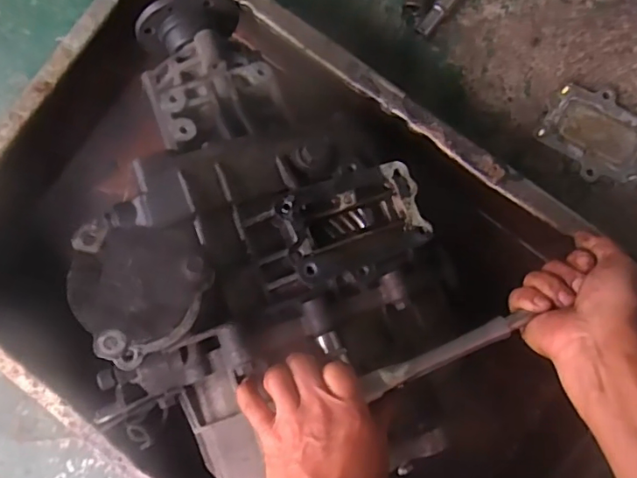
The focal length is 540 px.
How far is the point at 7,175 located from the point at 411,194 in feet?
1.33

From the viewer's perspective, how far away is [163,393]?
1.325 ft

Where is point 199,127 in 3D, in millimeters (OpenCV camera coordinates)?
(-105, -98, 474)

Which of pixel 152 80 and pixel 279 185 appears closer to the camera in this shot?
pixel 279 185

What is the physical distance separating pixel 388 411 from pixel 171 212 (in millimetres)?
222

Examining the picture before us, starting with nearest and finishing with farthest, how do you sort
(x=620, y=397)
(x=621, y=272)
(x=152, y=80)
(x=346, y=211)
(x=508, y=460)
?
(x=620, y=397) → (x=621, y=272) → (x=346, y=211) → (x=152, y=80) → (x=508, y=460)

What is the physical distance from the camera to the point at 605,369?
34.0 centimetres

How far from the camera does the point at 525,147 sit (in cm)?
57.5

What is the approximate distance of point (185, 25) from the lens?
0.50m

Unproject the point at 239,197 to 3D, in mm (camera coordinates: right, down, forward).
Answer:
(-63, -33, 431)

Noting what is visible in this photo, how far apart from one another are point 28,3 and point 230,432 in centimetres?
56.2

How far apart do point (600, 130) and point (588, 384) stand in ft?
1.07

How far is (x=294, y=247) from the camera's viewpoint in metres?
0.42

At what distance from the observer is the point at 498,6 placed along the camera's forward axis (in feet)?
1.94

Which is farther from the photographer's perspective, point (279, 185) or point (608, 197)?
point (608, 197)

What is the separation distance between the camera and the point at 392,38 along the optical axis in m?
0.60

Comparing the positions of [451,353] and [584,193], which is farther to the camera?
[584,193]

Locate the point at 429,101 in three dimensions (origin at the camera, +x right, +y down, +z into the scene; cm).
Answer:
(12.4, -15.5, 59.7)

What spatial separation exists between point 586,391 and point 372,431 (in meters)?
0.14

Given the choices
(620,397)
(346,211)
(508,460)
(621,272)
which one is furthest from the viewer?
(508,460)

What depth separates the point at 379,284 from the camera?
1.444 ft

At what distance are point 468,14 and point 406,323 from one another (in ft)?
1.21

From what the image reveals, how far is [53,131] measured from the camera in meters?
0.58
